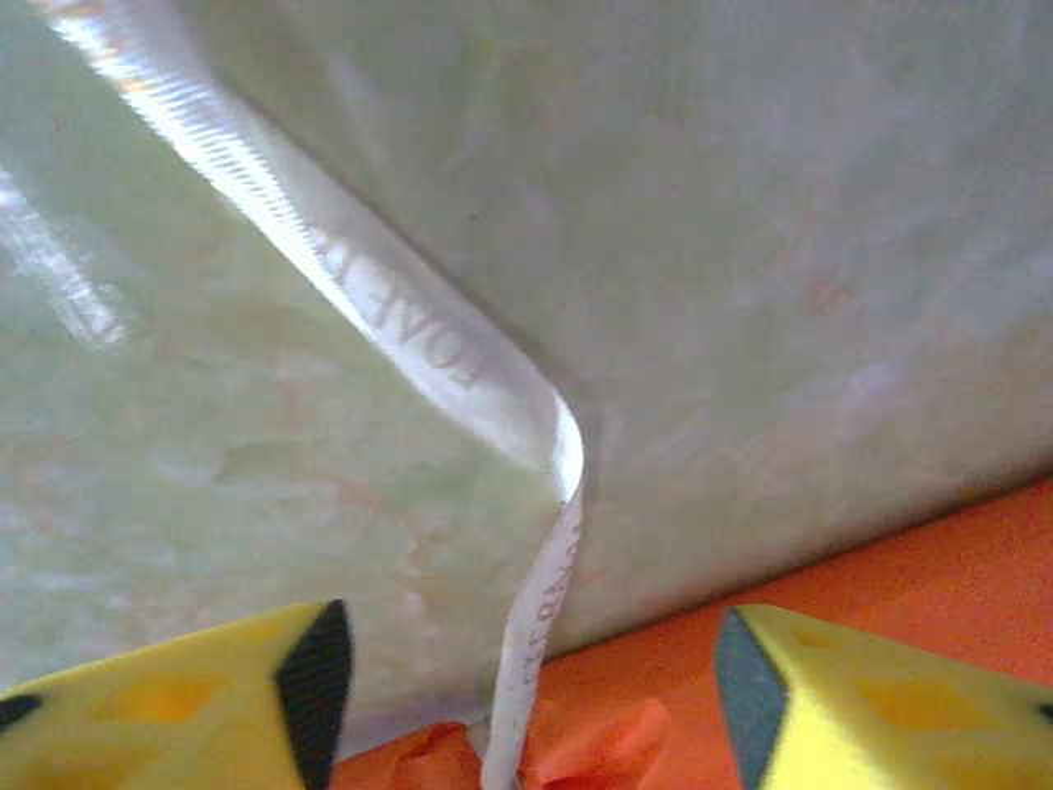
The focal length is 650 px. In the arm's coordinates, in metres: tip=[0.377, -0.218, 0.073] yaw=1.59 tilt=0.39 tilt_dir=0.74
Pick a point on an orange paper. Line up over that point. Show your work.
Orange paper: pixel (938, 576)
Spot straight below the gripper: (463, 346)
Gap right in the picture ≈ 0.145 m
Gap up in the picture ≈ -0.107 m
Picture right, in the arm's axes = (cos(yaw), sin(yaw)) = (cos(1.59), sin(1.59)) = (-0.019, 1.000)
Picture up, in the arm's axes = (-sin(yaw), cos(yaw)) = (-1.000, -0.019)
Move = gap right × picture right + gap up × picture up = 0.145 × (-0.019, 1.000) + (-0.107) × (-1.000, -0.019) = (0.104, 0.147) m
Target = tip + move = (0.377, -0.218) + (0.104, 0.147) = (0.481, -0.071) m
Length of the move = √(0.104² + 0.147²) = 0.180 m
Lined up already (within 0.02 m)? 0.180 ≥ 0.02, so no
